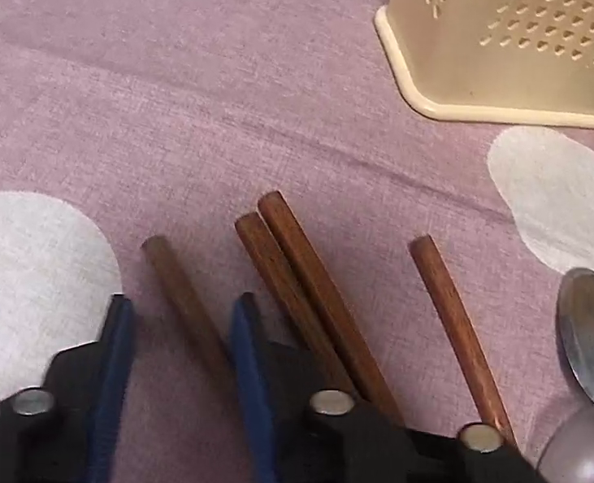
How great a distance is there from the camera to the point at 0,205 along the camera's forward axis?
0.13 meters

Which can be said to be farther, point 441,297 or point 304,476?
point 441,297

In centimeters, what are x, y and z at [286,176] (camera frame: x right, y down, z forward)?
(-0.3, -2.0, 15.3)

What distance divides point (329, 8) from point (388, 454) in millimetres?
178

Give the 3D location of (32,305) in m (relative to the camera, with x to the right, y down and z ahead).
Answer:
(-0.070, 0.019, 0.121)

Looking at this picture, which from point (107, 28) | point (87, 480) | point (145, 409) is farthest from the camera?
point (107, 28)

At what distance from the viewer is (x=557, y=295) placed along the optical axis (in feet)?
0.50

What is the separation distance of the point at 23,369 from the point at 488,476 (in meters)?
0.11

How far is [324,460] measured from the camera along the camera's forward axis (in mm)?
76

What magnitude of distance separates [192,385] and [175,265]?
0.03m

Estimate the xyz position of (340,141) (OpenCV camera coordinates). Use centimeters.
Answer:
(1.5, -3.3, 16.3)

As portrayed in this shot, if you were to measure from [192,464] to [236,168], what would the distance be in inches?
3.42

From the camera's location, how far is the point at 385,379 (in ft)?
0.43

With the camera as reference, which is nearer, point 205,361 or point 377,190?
point 205,361

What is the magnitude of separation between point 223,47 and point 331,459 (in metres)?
0.15

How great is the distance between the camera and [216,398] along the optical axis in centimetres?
12.1

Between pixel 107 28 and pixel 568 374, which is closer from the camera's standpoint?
pixel 568 374

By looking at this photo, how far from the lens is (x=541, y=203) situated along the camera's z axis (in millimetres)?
168

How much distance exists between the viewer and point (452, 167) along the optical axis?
0.17 metres

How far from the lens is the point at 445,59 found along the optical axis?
0.16 meters

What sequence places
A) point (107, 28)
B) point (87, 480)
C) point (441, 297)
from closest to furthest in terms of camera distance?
point (87, 480) → point (441, 297) → point (107, 28)

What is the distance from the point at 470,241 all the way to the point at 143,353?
0.343 feet

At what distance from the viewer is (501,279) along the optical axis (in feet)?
0.50
